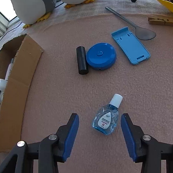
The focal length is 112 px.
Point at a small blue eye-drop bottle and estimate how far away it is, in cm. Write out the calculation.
Location: (107, 118)
Edge pixels: (100, 131), (119, 94)
Apparent size = sqrt((119 - 100)^2 + (131 - 94)^2) = 42 px
Real size ≈ 5.5 cm
Depth = focal length * real size / apparent size = 112 * 5.5 / 42 = 14.7 cm
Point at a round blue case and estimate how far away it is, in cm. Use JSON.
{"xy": [101, 56], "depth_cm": 17.6}
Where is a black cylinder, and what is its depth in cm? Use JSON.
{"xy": [82, 60], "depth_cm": 18.1}
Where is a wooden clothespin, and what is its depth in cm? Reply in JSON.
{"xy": [161, 21], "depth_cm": 17.3}
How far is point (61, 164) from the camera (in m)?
0.147
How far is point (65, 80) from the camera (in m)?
0.196
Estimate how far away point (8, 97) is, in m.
0.157
